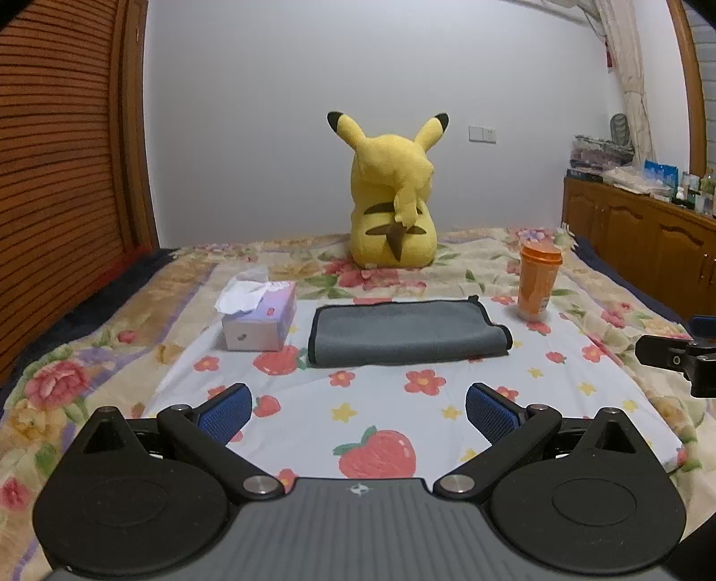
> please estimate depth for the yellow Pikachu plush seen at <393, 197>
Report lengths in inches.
The distance from the camera to the yellow Pikachu plush seen at <393, 197> is 31.2 in.
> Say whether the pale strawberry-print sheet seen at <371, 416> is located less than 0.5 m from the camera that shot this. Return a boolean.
true
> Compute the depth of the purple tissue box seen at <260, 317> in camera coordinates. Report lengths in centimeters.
The distance from the camera to the purple tissue box seen at <260, 317> is 46.8 cm.
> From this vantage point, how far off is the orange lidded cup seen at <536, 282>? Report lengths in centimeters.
Along the camera's viewing axis, the orange lidded cup seen at <536, 282> is 52.3 cm out.
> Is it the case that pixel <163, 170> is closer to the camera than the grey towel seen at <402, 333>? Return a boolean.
false
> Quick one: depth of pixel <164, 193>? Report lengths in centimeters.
Relative to the camera, pixel <164, 193> sits at a depth of 165.5 cm.
